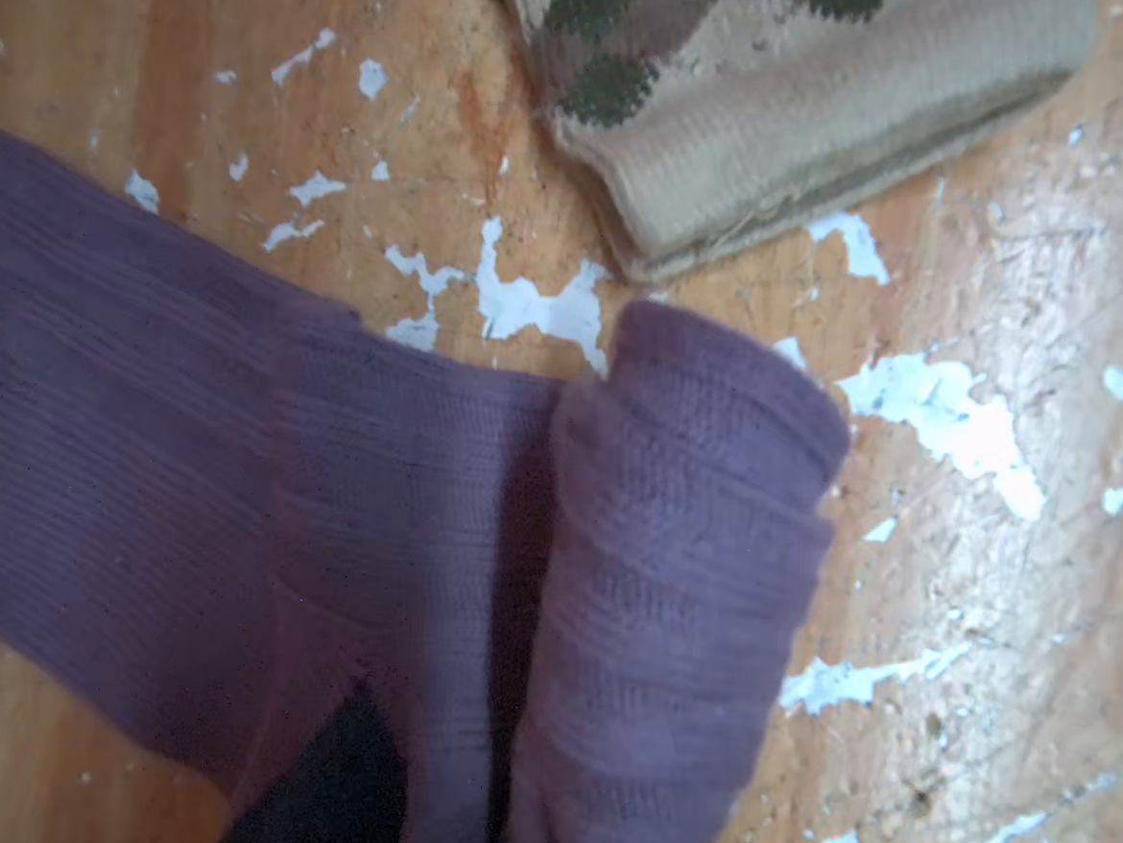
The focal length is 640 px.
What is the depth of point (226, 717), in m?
0.118
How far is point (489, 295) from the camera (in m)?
0.119
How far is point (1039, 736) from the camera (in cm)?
11.0
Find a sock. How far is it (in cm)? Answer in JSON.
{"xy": [699, 450], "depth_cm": 7.2}
